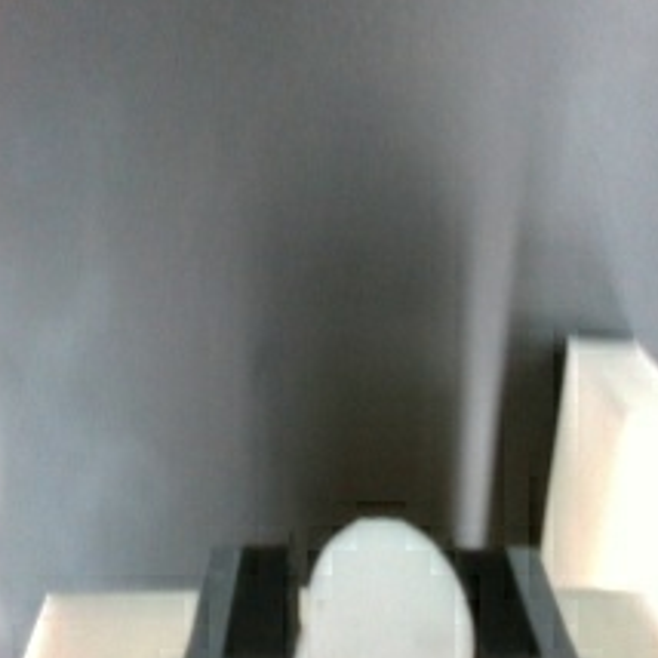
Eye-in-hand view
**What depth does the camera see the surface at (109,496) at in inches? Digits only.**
5.7

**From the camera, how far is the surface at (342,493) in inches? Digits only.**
5.7

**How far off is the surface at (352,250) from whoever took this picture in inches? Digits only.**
5.1

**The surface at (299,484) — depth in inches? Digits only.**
5.7

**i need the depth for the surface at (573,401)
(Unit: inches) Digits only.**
5.2

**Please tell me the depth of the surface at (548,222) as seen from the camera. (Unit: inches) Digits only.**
5.1

